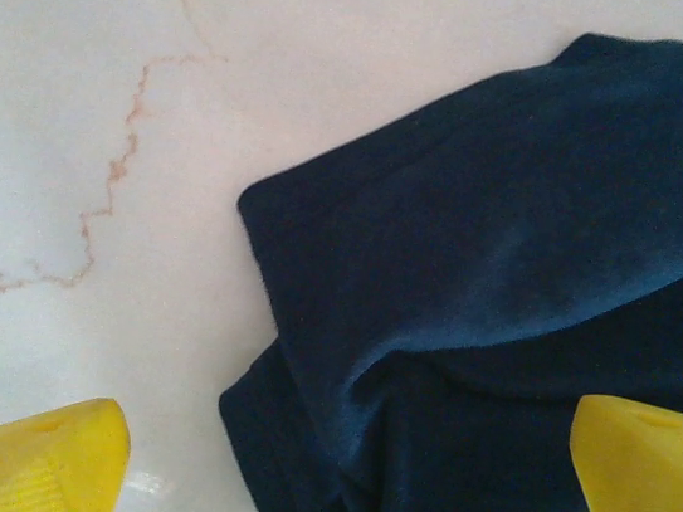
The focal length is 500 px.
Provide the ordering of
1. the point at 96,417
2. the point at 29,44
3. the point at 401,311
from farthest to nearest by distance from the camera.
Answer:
the point at 29,44 → the point at 401,311 → the point at 96,417

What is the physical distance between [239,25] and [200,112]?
37 mm

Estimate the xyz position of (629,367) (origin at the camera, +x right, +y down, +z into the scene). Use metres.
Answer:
(0.098, 0.038, 0.168)

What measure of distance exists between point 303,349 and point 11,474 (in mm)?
98

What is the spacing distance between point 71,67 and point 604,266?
199mm

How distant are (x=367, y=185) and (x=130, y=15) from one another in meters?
0.111

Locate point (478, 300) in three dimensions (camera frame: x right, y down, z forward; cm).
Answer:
(4.2, 1.4, 15.4)

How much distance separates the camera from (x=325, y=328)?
15.7 cm

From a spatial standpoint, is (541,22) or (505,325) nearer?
(505,325)

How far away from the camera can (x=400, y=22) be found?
0.189 metres

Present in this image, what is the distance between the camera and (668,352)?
0.554 feet

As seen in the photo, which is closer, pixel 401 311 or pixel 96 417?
pixel 96 417

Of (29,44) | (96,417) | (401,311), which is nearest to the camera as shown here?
(96,417)

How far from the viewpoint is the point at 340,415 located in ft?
0.499

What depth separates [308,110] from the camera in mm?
183

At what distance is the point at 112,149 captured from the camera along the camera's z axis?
17.8 cm

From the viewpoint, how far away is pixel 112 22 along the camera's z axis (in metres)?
0.181

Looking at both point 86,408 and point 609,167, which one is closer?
point 86,408

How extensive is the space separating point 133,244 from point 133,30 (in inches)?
3.17

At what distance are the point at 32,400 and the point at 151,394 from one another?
0.040m

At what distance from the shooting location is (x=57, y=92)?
178 mm

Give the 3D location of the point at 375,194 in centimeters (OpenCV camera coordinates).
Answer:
(1.2, -2.1, 17.0)

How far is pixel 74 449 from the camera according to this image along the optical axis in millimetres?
79
